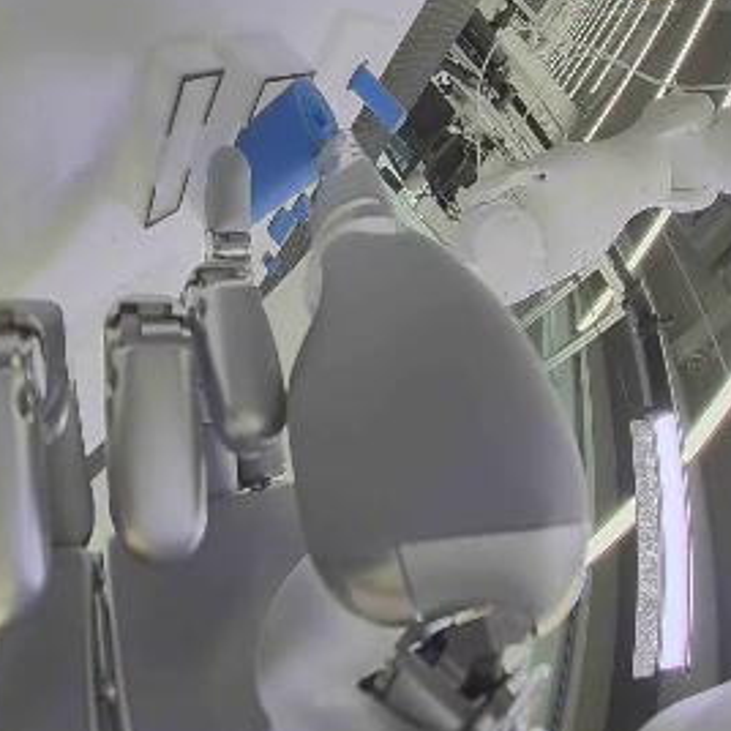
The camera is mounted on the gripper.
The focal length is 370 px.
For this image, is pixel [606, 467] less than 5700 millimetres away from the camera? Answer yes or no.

Yes

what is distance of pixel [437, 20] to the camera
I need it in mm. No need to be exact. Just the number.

336

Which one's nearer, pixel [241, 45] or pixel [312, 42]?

pixel [241, 45]

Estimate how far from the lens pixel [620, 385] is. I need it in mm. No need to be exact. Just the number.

2492

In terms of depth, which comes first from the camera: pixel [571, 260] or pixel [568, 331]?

pixel [571, 260]

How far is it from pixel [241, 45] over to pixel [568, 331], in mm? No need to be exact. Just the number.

3091

